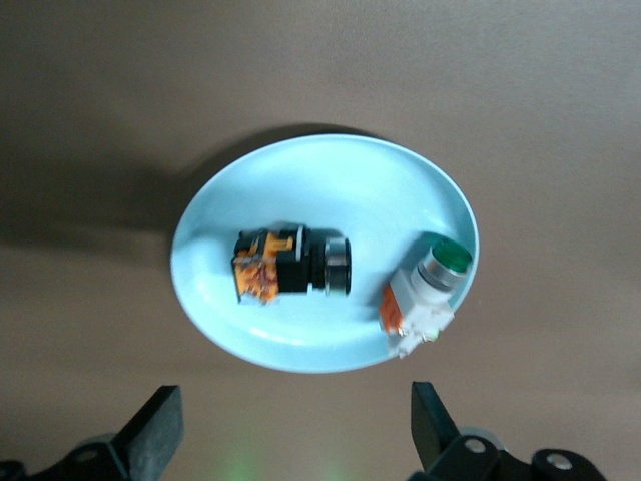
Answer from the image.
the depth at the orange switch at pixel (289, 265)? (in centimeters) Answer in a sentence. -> Along the camera's viewing axis, the orange switch at pixel (289, 265) is 21.5 cm out.
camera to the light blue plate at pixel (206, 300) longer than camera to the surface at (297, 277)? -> yes
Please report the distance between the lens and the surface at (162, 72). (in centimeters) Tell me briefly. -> The surface at (162, 72) sits 17.8 cm from the camera.
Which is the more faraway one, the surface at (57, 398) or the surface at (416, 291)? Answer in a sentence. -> Looking at the surface at (57, 398) and the surface at (416, 291), the one further back is the surface at (57, 398).
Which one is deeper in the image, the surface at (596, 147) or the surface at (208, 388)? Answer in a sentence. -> Between the surface at (208, 388) and the surface at (596, 147), the object deeper in the scene is the surface at (208, 388).
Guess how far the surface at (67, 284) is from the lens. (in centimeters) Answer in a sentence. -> The surface at (67, 284) appears at a camera distance of 24.8 cm.
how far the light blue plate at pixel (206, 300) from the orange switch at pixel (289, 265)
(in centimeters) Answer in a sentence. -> Measured point to point, the light blue plate at pixel (206, 300) and the orange switch at pixel (289, 265) are 7.5 cm apart.
